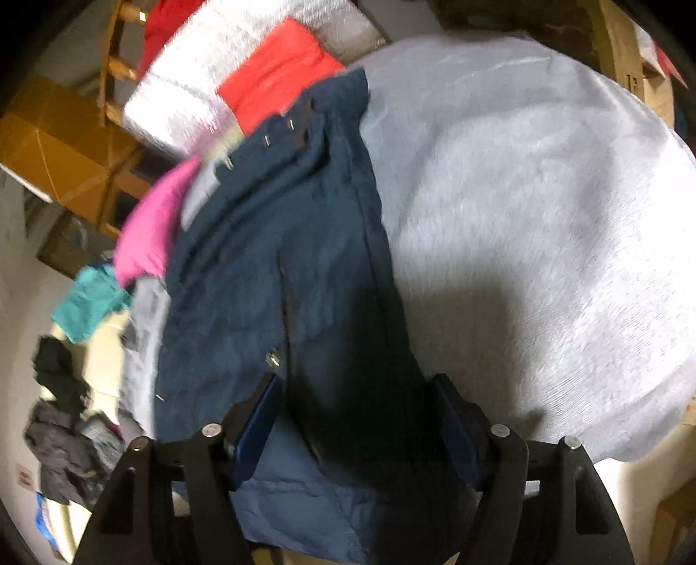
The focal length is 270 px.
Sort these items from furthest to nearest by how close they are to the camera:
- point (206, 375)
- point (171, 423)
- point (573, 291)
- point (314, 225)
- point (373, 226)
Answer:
1. point (171, 423)
2. point (206, 375)
3. point (314, 225)
4. point (373, 226)
5. point (573, 291)

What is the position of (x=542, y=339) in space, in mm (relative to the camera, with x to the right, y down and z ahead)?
(80, 14, 92)

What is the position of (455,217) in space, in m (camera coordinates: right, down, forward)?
(0.057, -0.050, 0.136)

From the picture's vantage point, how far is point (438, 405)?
97 mm

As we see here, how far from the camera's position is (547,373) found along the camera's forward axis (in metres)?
0.086

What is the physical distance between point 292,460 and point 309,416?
0.114 feet

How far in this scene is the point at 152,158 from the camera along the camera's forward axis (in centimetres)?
82.6

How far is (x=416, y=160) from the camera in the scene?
0.178 meters

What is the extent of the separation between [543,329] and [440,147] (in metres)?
0.143

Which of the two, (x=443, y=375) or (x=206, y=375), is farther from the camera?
(x=206, y=375)

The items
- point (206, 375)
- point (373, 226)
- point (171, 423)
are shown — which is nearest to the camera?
point (373, 226)

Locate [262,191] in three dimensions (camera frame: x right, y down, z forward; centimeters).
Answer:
(-9.5, -12.1, 25.4)

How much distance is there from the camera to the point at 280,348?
16.3 cm

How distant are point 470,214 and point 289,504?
0.207 meters

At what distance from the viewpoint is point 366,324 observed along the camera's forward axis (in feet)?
0.434

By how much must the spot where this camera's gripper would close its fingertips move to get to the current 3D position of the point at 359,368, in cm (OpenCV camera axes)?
(0.2, -0.7, -0.3)

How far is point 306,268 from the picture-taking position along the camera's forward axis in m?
0.170

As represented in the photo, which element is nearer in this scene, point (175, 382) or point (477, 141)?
point (477, 141)

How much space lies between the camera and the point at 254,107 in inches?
25.54

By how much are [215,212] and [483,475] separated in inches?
13.63

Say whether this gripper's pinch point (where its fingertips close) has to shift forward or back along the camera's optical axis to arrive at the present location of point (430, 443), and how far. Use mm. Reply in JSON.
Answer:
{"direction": "back", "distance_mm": 25}

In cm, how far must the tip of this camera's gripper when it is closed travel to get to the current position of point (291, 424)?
5.0

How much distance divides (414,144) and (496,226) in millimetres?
117

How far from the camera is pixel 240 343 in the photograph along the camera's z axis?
0.640ft

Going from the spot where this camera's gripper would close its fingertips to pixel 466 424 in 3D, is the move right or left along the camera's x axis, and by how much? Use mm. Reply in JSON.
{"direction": "right", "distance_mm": 36}

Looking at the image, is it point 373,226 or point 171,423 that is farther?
point 171,423

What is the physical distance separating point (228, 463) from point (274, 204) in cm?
24.7
